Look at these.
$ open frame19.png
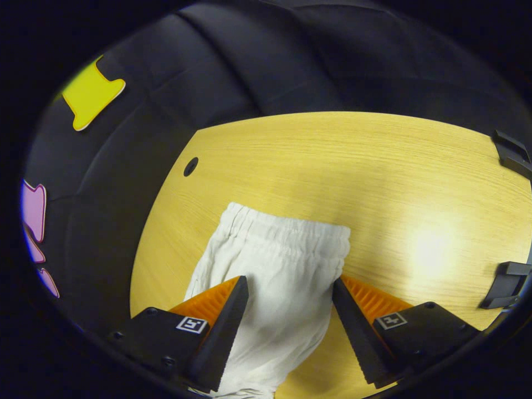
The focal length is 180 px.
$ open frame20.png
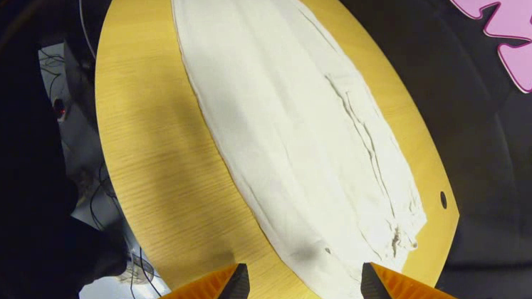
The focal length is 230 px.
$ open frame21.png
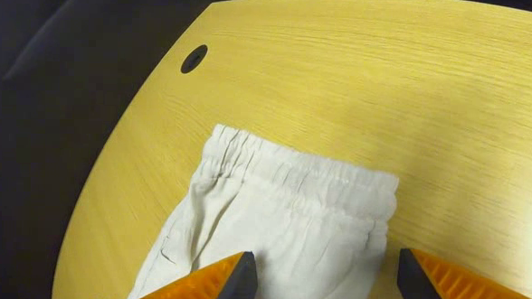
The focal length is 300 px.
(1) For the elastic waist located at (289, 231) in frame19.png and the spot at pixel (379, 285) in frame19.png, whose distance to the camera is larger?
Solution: That's the elastic waist located at (289, 231) in frame19.png.
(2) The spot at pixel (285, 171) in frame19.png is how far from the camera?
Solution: It's 232 mm away.
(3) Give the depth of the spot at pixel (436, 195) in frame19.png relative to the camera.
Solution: It's 110 mm away.
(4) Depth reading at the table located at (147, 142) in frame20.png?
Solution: Estimated at 177 mm.
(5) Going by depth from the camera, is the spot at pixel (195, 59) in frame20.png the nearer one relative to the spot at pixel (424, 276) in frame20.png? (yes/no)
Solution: Yes
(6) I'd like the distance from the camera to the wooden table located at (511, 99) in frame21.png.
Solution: Depth: 131 mm.
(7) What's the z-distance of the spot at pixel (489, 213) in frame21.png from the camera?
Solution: Estimated at 117 mm.
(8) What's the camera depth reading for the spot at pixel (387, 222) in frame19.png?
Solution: Roughly 132 mm from the viewpoint.
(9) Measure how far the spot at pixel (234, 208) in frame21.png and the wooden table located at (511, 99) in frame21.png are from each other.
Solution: Approximately 213 mm.
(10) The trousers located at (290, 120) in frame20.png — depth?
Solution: Roughly 270 mm from the viewpoint.
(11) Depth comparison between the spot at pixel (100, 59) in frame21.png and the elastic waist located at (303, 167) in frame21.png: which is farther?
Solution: It would be the spot at pixel (100, 59) in frame21.png.
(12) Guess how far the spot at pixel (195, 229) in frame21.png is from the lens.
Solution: 221 mm from the camera.
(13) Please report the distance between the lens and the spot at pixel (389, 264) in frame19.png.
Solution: 115 mm, roughly.
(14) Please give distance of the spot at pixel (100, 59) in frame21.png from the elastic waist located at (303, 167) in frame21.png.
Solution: I'd say 427 mm.
